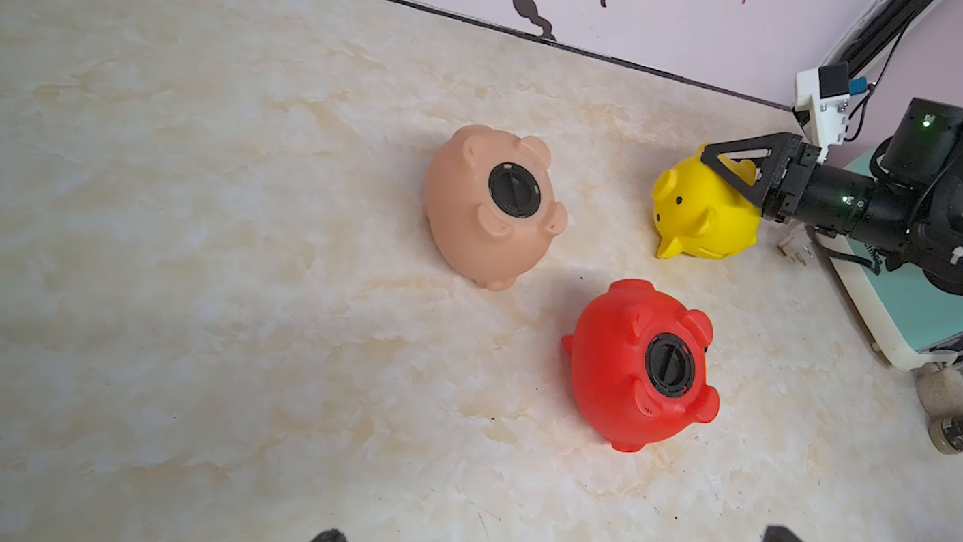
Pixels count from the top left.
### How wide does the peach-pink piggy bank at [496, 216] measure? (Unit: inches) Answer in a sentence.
My estimate is 4.6 inches.

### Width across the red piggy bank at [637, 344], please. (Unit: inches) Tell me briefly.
About 4.4 inches, judging by the image.

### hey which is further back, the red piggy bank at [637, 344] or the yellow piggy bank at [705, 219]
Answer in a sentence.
The yellow piggy bank is more distant.

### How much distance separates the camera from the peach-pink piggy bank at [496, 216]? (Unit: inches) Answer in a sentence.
It's roughly 12.9 inches from the lens.

